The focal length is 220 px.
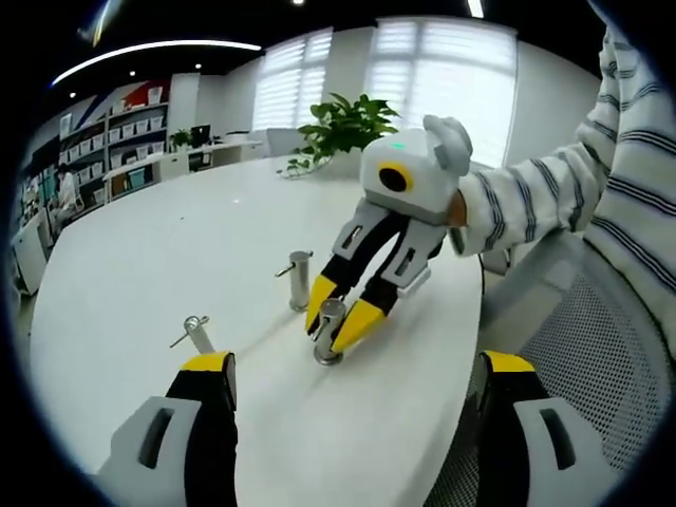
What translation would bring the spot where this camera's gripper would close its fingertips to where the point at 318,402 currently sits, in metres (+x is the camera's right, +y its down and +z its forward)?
(-0.032, 0.058, 0.038)

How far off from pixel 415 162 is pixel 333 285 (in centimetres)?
11.2

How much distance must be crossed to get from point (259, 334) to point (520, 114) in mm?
2612

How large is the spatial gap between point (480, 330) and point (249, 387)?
1.035 feet

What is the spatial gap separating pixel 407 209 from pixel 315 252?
0.201 m

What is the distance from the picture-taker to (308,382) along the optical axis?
6.63 inches

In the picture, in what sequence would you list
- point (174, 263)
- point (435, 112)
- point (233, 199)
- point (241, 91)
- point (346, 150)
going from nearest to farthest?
point (174, 263)
point (233, 199)
point (346, 150)
point (435, 112)
point (241, 91)

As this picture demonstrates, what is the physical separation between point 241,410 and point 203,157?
4.203m

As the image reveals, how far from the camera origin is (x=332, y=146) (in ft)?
2.542

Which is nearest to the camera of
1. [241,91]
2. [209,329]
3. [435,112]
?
[209,329]

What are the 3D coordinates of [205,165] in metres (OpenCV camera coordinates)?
(-2.572, -1.631, 3.035)

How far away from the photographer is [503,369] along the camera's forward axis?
0.256 ft

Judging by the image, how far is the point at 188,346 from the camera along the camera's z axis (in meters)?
0.166

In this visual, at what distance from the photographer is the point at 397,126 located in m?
2.216

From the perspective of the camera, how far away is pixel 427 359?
203 mm

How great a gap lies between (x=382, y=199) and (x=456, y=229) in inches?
3.44

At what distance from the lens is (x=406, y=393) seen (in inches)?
6.66

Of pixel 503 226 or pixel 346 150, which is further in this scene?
pixel 346 150

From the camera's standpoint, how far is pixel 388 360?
0.199 metres

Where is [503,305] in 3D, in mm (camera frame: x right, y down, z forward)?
(219, 68, 270)

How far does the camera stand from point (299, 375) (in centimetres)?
17.3

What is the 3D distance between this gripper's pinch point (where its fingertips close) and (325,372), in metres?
0.082

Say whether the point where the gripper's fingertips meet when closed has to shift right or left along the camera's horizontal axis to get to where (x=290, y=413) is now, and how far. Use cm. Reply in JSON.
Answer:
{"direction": "left", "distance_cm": 5.2}

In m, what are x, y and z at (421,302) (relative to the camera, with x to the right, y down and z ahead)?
(0.089, 0.057, 0.279)

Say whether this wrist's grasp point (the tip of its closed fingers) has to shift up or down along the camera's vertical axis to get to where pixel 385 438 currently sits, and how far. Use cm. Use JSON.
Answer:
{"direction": "down", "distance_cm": 8.0}

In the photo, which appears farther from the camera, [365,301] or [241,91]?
[241,91]

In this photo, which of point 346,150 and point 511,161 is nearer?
point 346,150
